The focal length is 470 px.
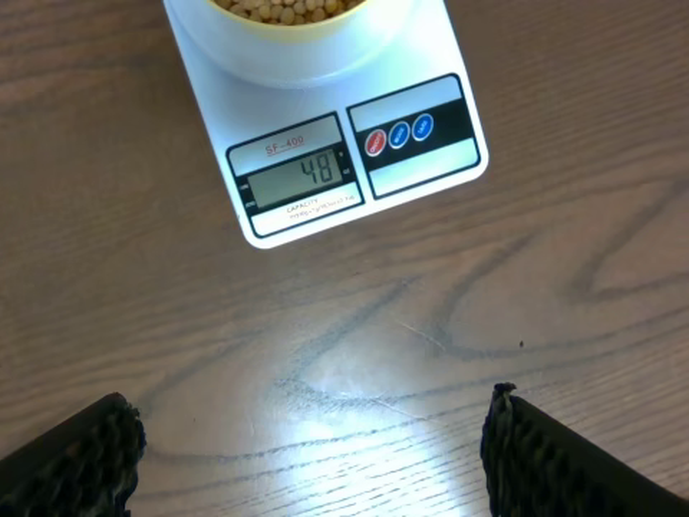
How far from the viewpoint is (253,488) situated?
29.0 cm

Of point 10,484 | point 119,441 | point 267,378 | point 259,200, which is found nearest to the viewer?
point 10,484

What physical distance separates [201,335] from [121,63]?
0.573ft

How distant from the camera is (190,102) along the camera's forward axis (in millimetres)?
281

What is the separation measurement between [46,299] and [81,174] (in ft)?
0.265

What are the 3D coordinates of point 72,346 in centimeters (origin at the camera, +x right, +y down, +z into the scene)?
(-17.0, 5.5, 27.9)

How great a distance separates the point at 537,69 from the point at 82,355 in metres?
0.334

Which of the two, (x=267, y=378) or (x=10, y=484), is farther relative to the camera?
(x=267, y=378)

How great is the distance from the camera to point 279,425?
0.290 metres

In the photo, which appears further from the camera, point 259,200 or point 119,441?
point 259,200

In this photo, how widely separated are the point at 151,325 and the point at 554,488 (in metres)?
0.258

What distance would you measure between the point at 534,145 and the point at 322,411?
21.2cm

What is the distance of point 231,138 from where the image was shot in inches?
10.27

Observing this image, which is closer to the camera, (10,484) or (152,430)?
(10,484)

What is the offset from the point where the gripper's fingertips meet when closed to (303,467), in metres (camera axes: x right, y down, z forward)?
(-0.019, 0.098, 0.197)

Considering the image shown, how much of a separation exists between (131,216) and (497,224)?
0.227 meters

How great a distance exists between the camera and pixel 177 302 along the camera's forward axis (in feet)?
0.929

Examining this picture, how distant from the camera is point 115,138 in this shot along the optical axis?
27.8 cm

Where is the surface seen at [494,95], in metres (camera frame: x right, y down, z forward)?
(0.092, -0.101, 0.294)

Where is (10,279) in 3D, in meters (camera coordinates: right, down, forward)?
(-0.208, 0.013, 0.275)

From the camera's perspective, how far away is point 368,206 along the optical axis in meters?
0.275

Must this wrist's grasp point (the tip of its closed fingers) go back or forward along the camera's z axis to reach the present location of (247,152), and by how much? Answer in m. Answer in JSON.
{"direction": "forward", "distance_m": 0.168}

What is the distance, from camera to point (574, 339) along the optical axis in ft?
0.990

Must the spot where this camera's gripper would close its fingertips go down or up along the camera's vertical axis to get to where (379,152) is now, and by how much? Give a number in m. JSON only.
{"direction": "up", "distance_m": 0.095}

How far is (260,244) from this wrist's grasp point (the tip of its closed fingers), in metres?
0.187

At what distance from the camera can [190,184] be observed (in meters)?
0.282

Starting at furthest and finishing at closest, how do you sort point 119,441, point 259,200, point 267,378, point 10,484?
point 267,378, point 259,200, point 119,441, point 10,484
